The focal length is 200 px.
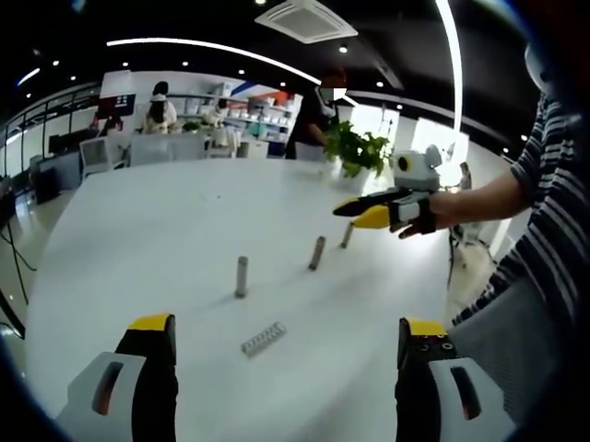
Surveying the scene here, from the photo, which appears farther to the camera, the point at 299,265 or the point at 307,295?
the point at 299,265

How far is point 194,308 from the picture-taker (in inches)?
7.82

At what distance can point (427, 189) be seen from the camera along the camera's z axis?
238 mm

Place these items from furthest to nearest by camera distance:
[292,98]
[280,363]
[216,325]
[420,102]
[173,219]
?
[292,98], [420,102], [173,219], [216,325], [280,363]

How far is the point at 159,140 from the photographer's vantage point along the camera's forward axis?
0.780m

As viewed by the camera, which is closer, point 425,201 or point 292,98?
point 425,201

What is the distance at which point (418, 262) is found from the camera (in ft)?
1.285

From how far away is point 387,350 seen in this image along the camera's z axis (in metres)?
0.186

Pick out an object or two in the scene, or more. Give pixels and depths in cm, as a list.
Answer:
- bare pin (241, 277): 21.8 cm
- loose spring (263, 340): 18.4 cm

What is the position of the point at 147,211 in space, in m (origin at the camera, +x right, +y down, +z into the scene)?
(-0.343, -0.043, 0.370)

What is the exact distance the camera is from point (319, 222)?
1.602 feet

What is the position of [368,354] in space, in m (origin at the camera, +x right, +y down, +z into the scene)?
(0.090, 0.147, 0.182)

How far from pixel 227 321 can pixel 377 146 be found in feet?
2.894

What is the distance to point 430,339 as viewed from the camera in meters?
0.067

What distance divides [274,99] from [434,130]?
14.805 ft

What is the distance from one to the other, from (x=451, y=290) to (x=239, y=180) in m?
2.348

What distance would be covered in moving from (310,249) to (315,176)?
0.731m

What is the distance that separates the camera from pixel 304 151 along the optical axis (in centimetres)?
147.7
